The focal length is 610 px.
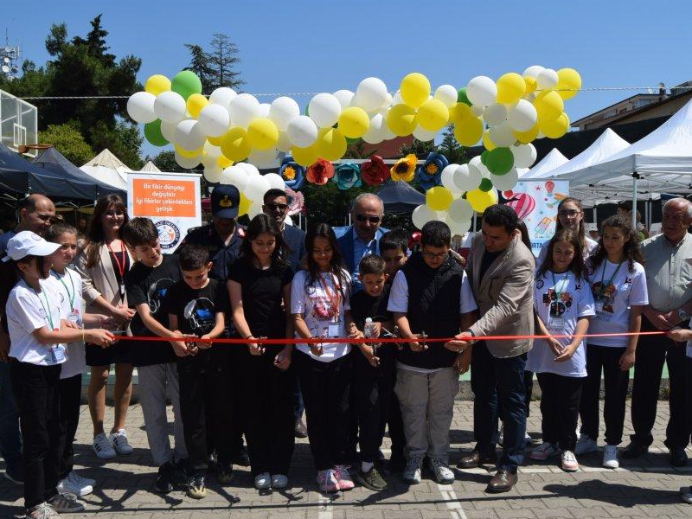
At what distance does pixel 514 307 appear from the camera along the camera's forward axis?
12.8ft

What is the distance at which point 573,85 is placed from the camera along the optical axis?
19.2ft

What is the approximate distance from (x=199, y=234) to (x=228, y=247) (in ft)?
0.83

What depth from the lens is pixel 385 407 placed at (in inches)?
168

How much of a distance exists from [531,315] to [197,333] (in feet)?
7.33

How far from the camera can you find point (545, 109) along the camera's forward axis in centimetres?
582

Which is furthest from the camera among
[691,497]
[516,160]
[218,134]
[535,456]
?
[516,160]

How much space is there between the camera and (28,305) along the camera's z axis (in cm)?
344

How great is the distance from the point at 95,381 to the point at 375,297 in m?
2.37

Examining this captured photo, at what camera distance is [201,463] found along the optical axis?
4.12m

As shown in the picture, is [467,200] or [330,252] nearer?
[330,252]

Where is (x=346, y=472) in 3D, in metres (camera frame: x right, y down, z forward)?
(0.00, 1.44, 4.10)

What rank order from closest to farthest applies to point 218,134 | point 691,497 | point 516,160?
1. point 691,497
2. point 218,134
3. point 516,160

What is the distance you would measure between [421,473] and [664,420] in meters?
2.72

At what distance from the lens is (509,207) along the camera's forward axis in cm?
406

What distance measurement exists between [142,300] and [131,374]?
1.07 metres

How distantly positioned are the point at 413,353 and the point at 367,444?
27.3 inches

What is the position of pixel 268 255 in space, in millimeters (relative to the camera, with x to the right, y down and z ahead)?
(-516, -26, 4076)

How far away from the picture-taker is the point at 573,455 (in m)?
4.40

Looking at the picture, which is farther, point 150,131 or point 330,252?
point 150,131

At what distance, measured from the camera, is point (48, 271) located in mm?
3577

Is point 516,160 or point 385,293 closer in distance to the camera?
point 385,293

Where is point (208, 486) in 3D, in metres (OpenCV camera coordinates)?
(-0.93, 1.55, 4.16)
